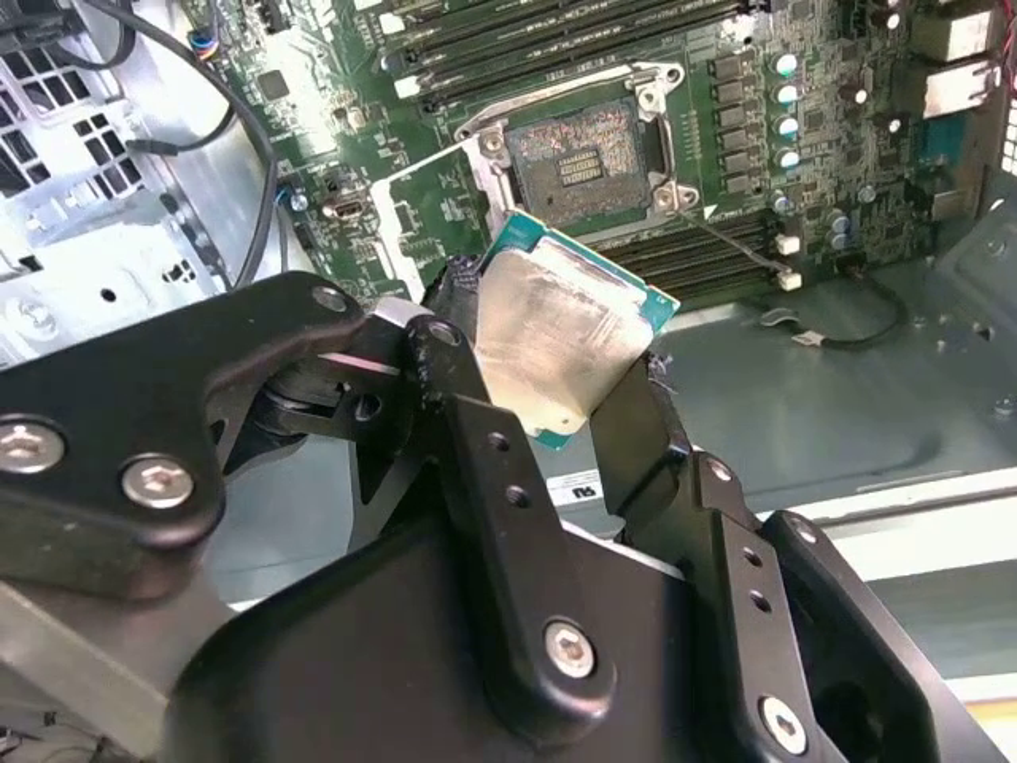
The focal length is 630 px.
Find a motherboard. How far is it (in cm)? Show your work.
Pixel: (679, 134)
Edge pixels: (277, 151), (992, 151)
Apparent size = 992 - 277 = 715 px
Physical size ≈ 30.8 cm
Depth = focal length × physical size / apparent size = 630 × 30.8 / 715 = 27.1 cm
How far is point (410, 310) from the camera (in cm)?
12.4
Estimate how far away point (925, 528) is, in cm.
21.1
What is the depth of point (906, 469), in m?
0.22
